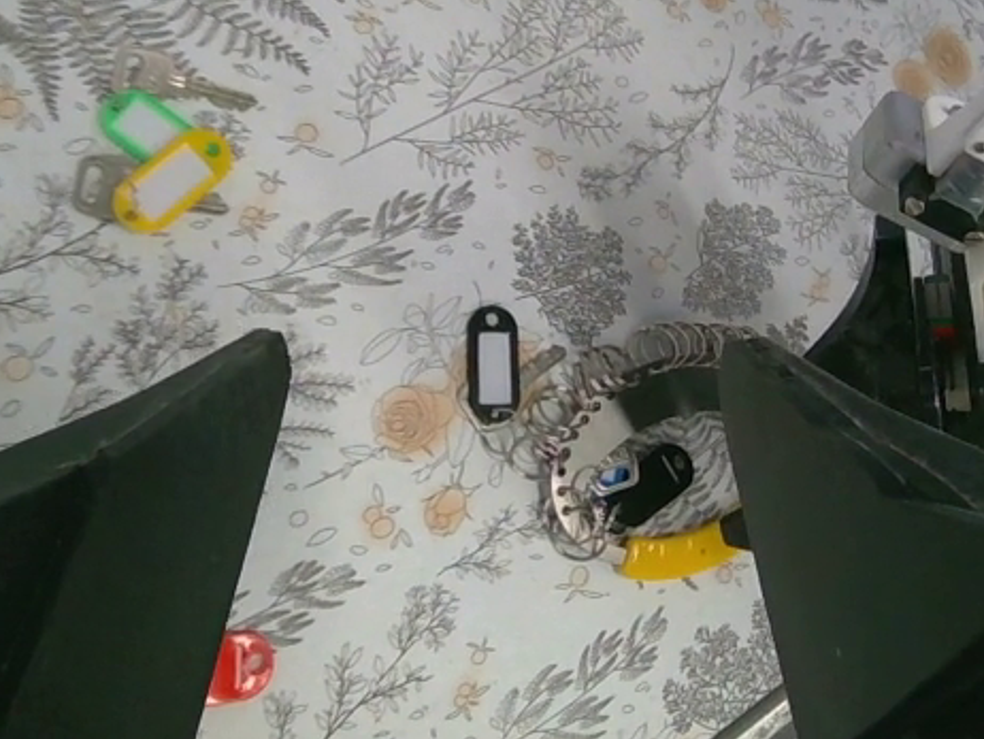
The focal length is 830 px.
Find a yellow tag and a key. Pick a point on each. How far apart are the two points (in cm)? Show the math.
Yellow tag: at (190, 165), depth ~ 31.2 cm
Key: at (139, 69), depth ~ 31.6 cm
Difference across the image ~ 4.3 cm
Depth difference = 31.6 - 31.2 = 0.4 cm
Total distance = sqrt(difference across the image**2 + depth difference**2) = sqrt(4.3**2 + 0.4**2) = 4.3 cm
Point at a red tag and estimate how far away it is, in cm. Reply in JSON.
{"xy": [243, 674], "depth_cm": 28.5}
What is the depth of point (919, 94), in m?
0.490
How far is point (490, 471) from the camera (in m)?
0.340
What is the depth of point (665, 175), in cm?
40.5
